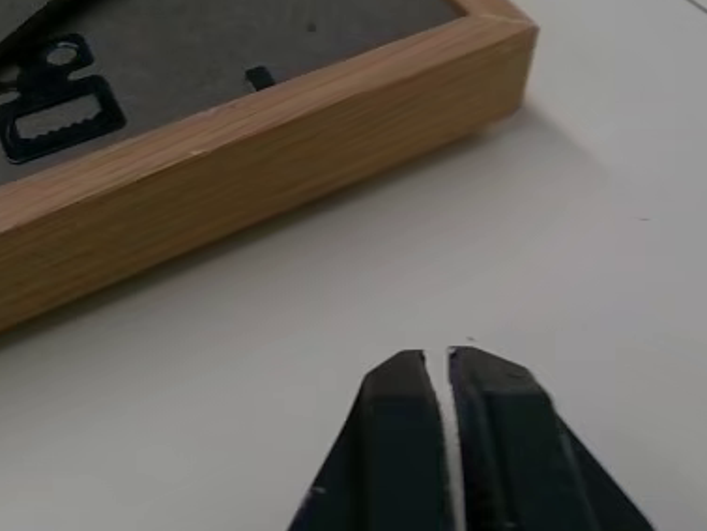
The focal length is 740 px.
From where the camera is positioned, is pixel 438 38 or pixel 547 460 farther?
pixel 438 38

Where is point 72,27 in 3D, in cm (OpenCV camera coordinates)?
(-6.6, -5.6, 17.7)

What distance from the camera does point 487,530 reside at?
0.066 metres

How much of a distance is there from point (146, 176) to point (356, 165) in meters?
0.044

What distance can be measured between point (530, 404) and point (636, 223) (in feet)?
0.333

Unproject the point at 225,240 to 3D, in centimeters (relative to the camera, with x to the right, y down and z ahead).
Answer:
(-2.7, -0.5, 15.7)

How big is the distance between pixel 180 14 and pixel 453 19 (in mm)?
64

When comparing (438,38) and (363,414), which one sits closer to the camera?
(363,414)

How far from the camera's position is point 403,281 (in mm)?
150

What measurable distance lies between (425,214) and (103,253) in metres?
0.067

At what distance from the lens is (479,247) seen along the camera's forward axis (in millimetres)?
157

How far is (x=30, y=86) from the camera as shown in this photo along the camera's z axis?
164 mm

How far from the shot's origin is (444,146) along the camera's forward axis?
0.175 m

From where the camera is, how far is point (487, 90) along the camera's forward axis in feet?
0.536

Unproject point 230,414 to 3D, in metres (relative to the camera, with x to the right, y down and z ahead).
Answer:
(-0.022, 0.027, 0.134)

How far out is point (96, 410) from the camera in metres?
0.135

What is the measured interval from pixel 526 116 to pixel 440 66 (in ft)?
0.131

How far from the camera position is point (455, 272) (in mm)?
153

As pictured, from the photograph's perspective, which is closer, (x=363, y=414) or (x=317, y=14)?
(x=363, y=414)

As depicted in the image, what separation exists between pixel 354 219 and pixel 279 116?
29 millimetres

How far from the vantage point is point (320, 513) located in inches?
2.67
